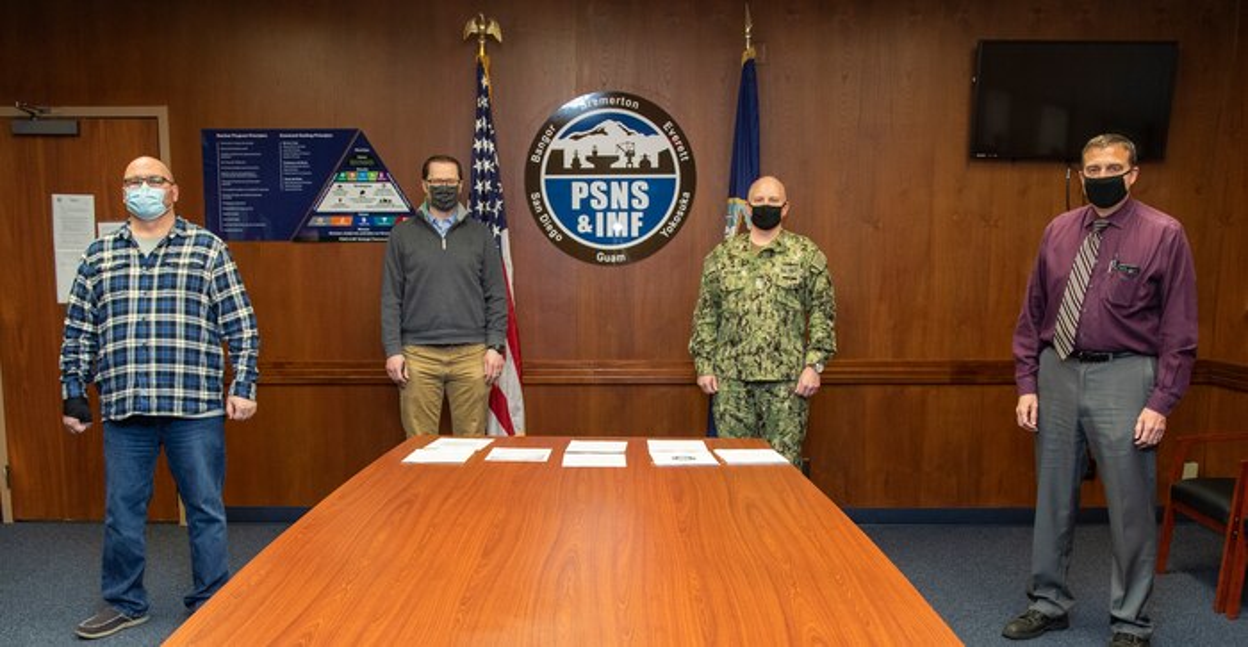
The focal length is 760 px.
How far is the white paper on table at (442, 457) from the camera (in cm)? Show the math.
Edges: (405, 456), (471, 456)
Actual span ≈ 18.2 cm
Span in pixels = 471 - 405 = 66 px
Distance from the camera = focal length · actual span / span in pixels = 760 · 18.2 / 66 = 209.6 cm
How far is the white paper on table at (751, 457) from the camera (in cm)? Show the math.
Edges: (717, 456), (784, 456)
Actual span ≈ 18.4 cm
Span in pixels = 784 - 717 = 67 px
Distance from the camera = focal length · actual span / span in pixels = 760 · 18.4 / 67 = 208.7 cm
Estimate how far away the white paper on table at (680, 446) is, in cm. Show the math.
Edges: (647, 446), (705, 444)
Actual span ≈ 17.4 cm
Span in pixels = √((705 - 647)² + (446 - 444)²) = 58 px
Distance from the camera = focal length · actual span / span in pixels = 760 · 17.4 / 58 = 228.0 cm
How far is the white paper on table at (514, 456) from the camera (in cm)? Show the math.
Edges: (486, 454), (550, 455)
Actual span ≈ 17.7 cm
Span in pixels = √((550 - 486)² + (455 - 454)²) = 64 px
Distance from the camera = focal length · actual span / span in pixels = 760 · 17.7 / 64 = 210.2 cm
